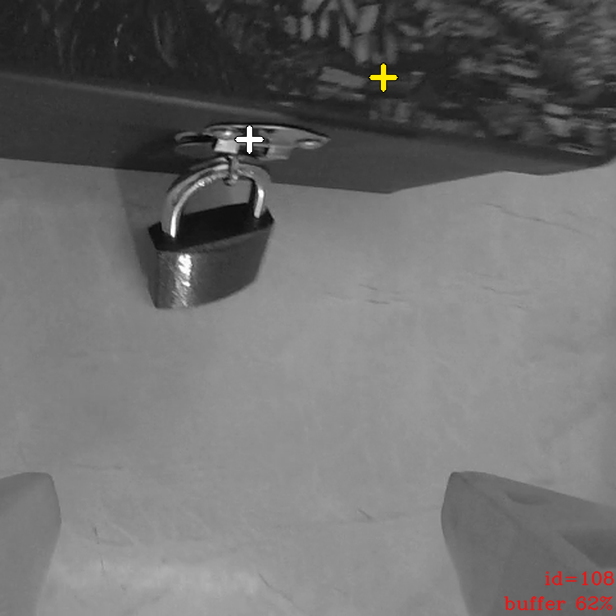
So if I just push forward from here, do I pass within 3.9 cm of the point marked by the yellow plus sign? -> No
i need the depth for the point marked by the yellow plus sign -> 8.3 cm
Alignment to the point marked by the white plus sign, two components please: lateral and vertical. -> Left: 0.0 cm, then up: 6.0 cm
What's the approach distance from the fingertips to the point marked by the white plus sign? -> 2.7 cm
